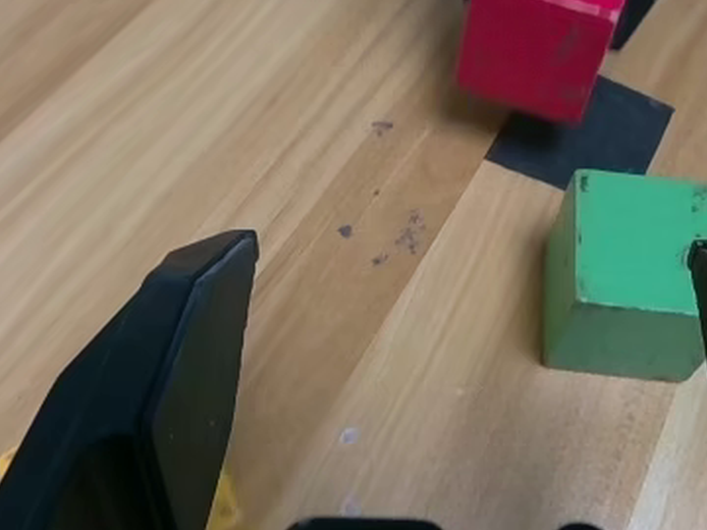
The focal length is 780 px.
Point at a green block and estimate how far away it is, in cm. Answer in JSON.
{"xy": [617, 313], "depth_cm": 18.2}
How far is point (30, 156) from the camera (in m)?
0.243
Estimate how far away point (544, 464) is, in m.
0.196
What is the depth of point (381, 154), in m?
0.249
